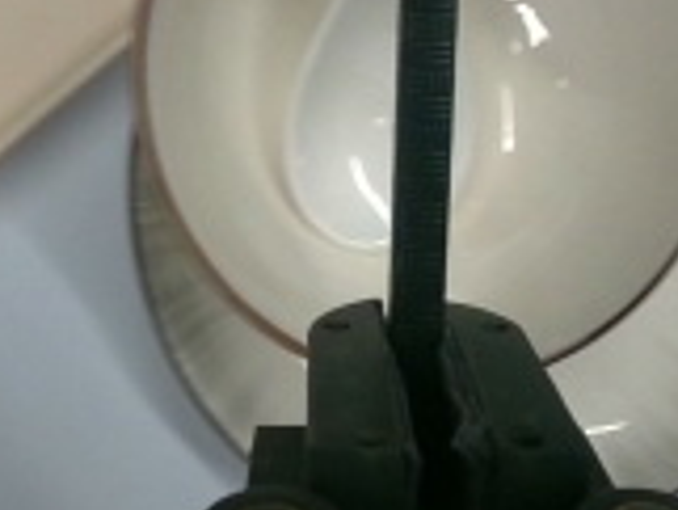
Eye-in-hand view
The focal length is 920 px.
### What distance separates the white bowl near (616,73) from the camera, in centimetres? Use a full sentence.
The depth at the white bowl near (616,73) is 20.5 centimetres.

### What's the depth to the point at (103,2), in centimetres? Use a full sentence.
Seen from the camera, the point at (103,2) lies at a depth of 22.9 centimetres.

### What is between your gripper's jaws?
A long, dark, ridged stick

### In this picture, how far from the camera is the black chopstick near (423,73), in centimetres? Use a full sentence.
From the lens, the black chopstick near (423,73) is about 8.8 centimetres away.

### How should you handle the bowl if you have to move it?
Gently, keeping it level

### Judging from the image, how far is the black chopstick near (423,73) from the white bowl near (616,73), in centimetres? Use a full sentence.
The distance of the black chopstick near (423,73) from the white bowl near (616,73) is about 13.1 centimetres.

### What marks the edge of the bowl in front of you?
A thin brown rim

